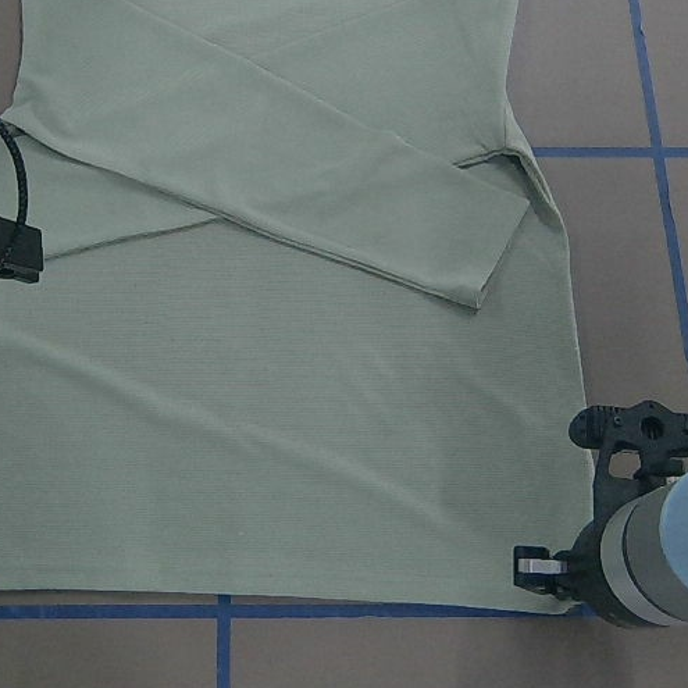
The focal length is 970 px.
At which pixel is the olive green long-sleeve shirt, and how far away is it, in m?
(271, 249), 0.865 m
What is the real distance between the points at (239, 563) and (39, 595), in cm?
15.9
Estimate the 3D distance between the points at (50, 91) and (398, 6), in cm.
34.4
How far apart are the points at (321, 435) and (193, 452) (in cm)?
10.6
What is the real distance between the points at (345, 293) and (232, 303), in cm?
9.9
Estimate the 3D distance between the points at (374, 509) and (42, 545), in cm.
26.6
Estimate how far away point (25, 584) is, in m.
0.76
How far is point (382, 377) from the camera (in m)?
0.82
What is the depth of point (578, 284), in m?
0.85
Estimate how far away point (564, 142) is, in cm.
90.3
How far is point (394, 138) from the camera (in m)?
0.89
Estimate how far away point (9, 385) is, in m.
0.82
